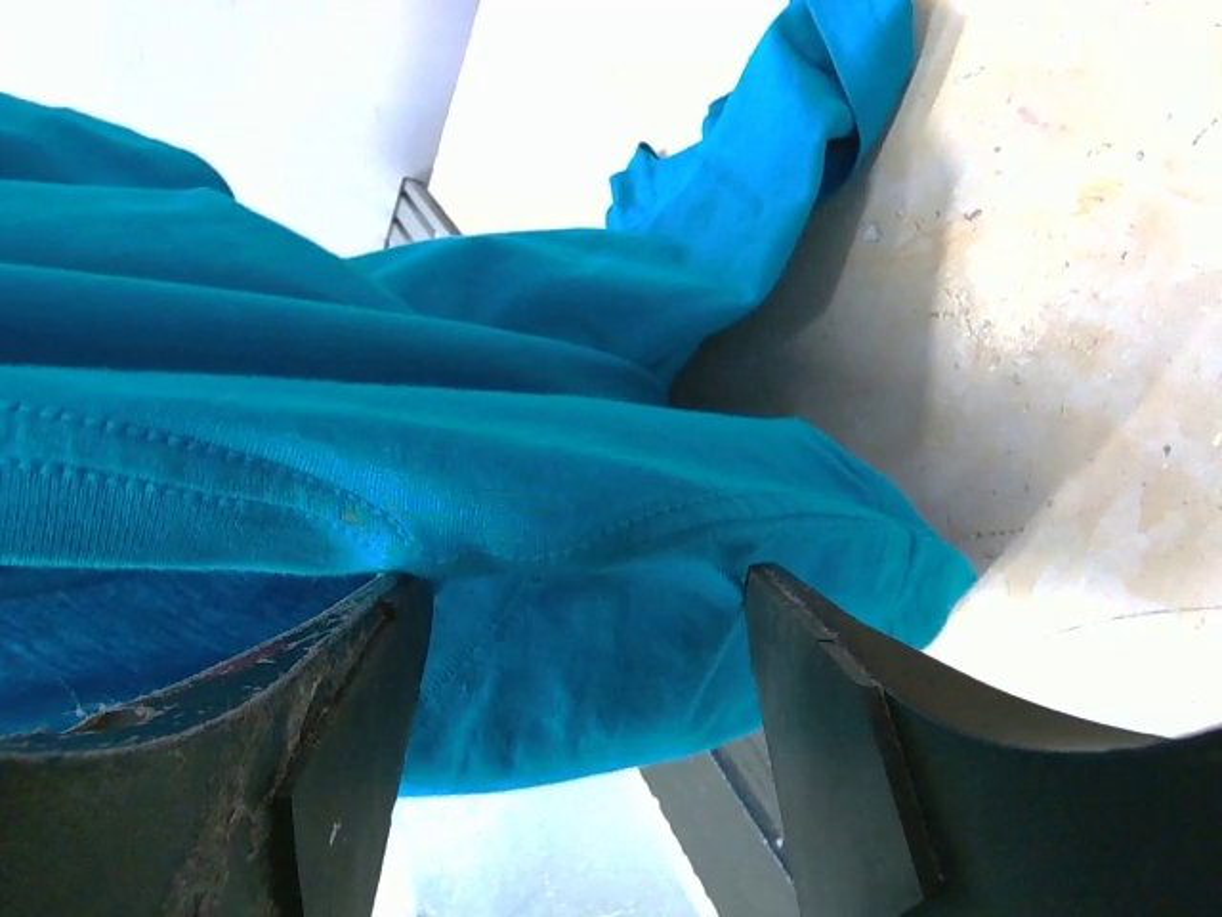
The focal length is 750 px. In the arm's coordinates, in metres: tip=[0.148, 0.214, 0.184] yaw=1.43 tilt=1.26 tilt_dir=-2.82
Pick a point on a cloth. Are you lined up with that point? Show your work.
Cloth: pixel (252, 421)
Spot straight below the gripper: (592, 566)
Gap right in the image ≈ -0.012 m
Gap up in the image ≈ 0.023 m
Image right, in the arm's axes = (cos(yaw), sin(yaw)) = (cos(1.43), sin(1.43)) = (0.140, 0.990)
Image up, in the arm's axes = (-sin(yaw), cos(yaw)) = (-0.990, 0.140)
Move = gap right · image right + gap up · image up = -0.012 · (0.140, 0.990) + 0.023 · (-0.990, 0.140) = (-0.024, -0.009) m
Goal = tip + move = (0.148, 0.214) + (-0.024, -0.009) = (0.124, 0.205) m
Distance to move = √((-0.024)² + (-0.009)²) = 0.026 m
Lined up (within 0.02 m)? 0.026 ≥ 0.02, so no
